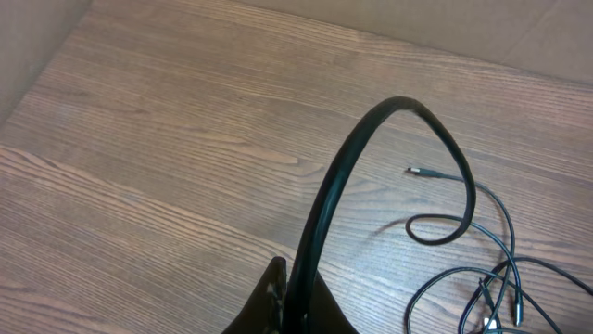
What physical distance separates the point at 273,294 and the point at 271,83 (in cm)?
44.9

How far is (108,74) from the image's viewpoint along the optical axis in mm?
507

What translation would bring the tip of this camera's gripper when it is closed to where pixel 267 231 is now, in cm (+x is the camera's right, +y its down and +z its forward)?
(-3.9, 5.2, 31.1)

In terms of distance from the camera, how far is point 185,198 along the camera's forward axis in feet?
1.400

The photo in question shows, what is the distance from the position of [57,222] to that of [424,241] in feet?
1.667

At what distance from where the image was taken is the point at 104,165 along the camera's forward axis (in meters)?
0.449

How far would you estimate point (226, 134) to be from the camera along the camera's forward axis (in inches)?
18.03

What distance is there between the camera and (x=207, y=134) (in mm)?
459

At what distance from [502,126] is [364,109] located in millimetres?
205

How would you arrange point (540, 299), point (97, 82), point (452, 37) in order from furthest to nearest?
point (97, 82), point (452, 37), point (540, 299)

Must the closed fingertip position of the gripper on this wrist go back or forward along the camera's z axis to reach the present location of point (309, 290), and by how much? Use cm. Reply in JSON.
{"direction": "back", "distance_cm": 2.4}

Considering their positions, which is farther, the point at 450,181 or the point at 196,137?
the point at 196,137

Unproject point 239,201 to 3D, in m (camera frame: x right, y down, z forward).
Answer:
(-0.081, 0.048, 0.422)

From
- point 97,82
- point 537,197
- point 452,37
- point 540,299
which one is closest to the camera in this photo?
point 540,299

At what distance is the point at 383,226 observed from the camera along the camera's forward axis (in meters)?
0.401

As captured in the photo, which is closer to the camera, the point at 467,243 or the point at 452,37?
the point at 467,243

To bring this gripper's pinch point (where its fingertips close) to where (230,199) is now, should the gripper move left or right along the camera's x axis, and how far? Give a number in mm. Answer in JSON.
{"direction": "left", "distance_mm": 93}

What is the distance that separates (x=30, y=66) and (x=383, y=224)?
0.631 m

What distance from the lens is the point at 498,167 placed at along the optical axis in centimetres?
42.2

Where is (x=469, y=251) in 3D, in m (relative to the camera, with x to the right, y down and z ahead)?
(0.222, 0.109, 0.386)

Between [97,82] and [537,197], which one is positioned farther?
[97,82]

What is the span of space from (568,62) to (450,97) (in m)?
0.170

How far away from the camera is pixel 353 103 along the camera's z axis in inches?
18.38

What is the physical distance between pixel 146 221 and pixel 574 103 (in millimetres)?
652

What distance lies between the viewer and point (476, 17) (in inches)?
16.69

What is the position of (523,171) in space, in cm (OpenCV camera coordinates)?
(31.9, 0.5, 41.9)

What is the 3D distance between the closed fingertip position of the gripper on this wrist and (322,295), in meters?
0.028
